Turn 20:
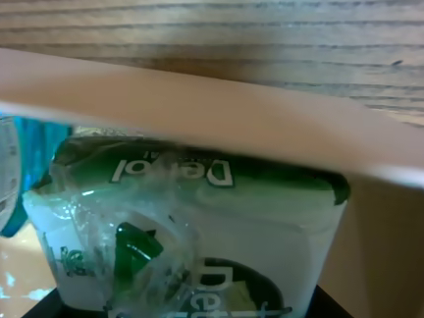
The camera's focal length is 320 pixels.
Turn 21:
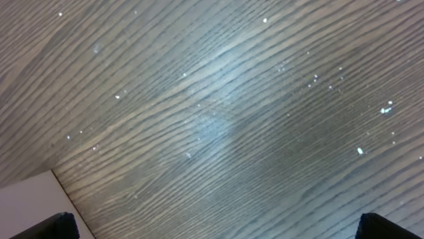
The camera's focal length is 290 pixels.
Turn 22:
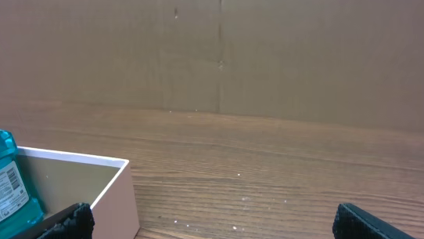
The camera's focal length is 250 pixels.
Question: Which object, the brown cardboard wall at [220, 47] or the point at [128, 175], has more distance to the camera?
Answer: The brown cardboard wall at [220, 47]

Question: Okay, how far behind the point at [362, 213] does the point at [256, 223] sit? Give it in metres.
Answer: About 0.243 m

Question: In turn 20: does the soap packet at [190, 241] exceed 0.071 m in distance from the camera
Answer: Nope

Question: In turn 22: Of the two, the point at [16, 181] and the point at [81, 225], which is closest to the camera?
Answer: The point at [81, 225]

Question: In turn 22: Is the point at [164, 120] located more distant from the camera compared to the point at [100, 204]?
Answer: Yep

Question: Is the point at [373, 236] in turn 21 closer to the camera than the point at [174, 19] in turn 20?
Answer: Yep

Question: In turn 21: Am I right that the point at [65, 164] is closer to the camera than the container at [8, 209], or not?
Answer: Nope

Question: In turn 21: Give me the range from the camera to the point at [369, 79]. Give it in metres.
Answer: About 0.276 m

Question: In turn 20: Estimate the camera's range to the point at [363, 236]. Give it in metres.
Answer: About 0.164 m

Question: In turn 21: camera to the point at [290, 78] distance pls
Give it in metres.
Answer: About 0.287 m

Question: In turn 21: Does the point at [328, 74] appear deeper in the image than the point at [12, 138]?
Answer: Nope

